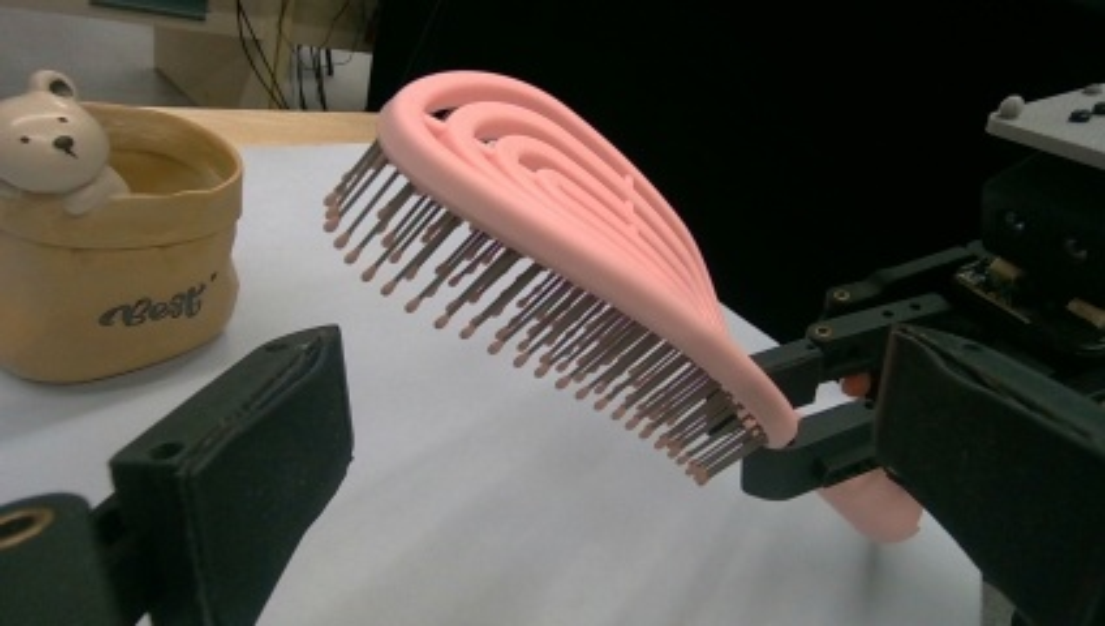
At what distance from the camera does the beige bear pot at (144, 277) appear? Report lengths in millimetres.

189

